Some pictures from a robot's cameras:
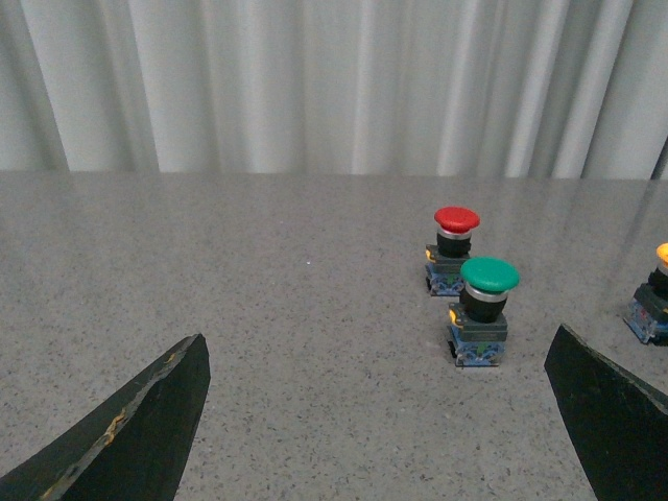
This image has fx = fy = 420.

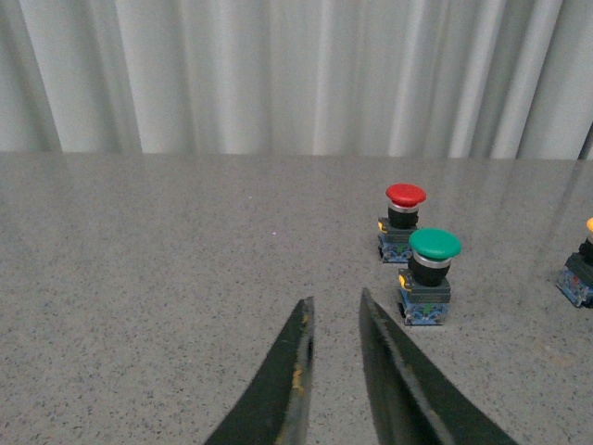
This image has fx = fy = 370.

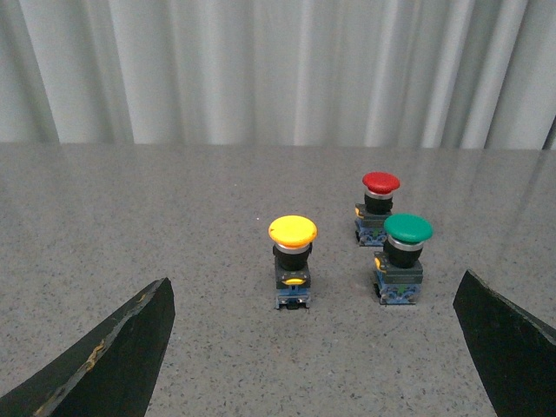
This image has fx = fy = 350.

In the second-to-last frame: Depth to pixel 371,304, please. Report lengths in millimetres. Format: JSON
{"estimate_mm": 92}

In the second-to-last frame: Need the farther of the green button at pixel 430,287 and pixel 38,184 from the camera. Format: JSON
{"estimate": "pixel 38,184"}

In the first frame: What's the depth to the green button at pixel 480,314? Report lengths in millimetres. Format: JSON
{"estimate_mm": 286}

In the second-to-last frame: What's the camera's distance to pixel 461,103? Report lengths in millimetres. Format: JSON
{"estimate_mm": 651}

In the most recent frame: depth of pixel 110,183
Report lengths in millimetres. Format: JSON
{"estimate_mm": 517}

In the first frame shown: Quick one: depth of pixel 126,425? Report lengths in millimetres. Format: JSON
{"estimate_mm": 68}

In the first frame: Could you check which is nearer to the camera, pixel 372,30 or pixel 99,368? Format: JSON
{"estimate": "pixel 99,368"}

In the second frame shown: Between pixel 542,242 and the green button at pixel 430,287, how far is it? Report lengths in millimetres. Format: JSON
{"estimate_mm": 228}

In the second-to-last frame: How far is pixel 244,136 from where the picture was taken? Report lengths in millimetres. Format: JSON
{"estimate_mm": 672}

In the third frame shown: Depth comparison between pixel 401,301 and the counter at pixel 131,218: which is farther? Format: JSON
{"estimate": "counter at pixel 131,218"}

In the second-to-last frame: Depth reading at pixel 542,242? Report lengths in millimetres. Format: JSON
{"estimate_mm": 425}

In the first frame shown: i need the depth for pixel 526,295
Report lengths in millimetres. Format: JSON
{"estimate_mm": 388}

